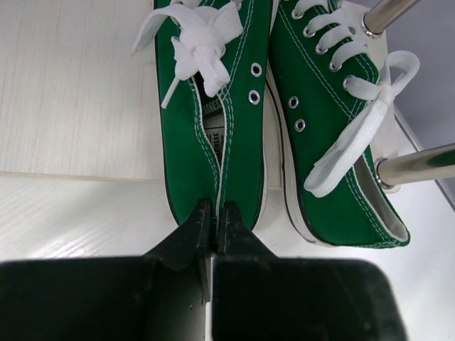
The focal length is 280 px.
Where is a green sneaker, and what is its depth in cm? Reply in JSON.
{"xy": [332, 113], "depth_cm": 17.7}
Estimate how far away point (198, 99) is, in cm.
14.2
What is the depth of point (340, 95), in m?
0.175
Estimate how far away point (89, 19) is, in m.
0.195
